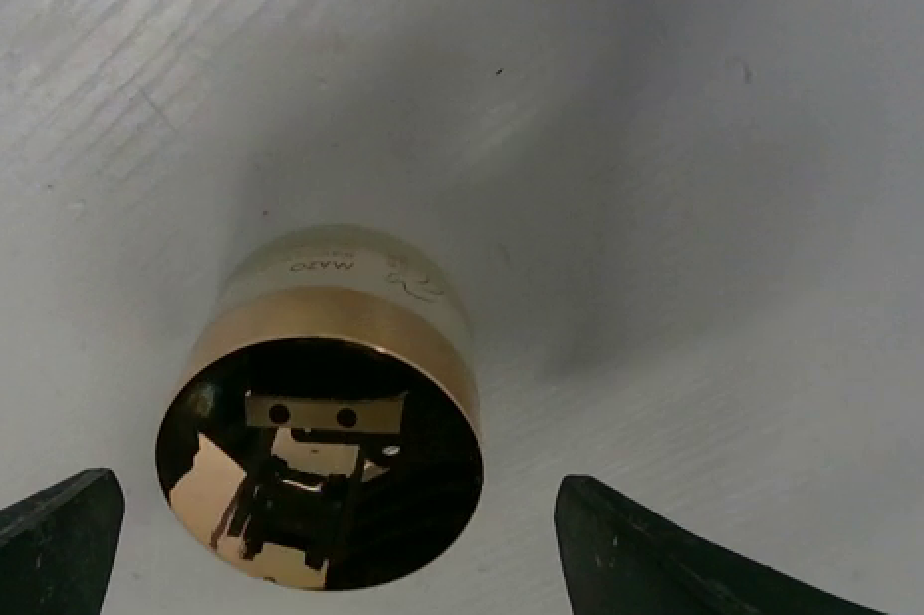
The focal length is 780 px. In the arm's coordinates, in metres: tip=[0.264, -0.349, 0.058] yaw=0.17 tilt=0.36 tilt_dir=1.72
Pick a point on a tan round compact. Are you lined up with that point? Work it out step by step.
Tan round compact: at (319, 436)
Going straight down, the gripper lands at: (338, 487)
Offset right in the image ≈ -0.003 m
Offset up in the image ≈ 0.019 m
Image right, in the arm's axes = (cos(yaw), sin(yaw)) = (cos(0.17), sin(0.17)) = (0.986, 0.169)
Image up, in the arm's axes = (-sin(yaw), cos(yaw)) = (-0.169, 0.986)
Move = offset right · image right + offset up · image up = -0.003 · (0.986, 0.169) + 0.019 · (-0.169, 0.986) = (-0.006, 0.018) m
Target = tip + move = (0.264, -0.349) + (-0.006, 0.018) = (0.258, -0.331) m
Length of the move = √((-0.006)² + 0.018²) = 0.019 m
Lined up (within 0.02 m)? 0.019 < 0.02, so yes
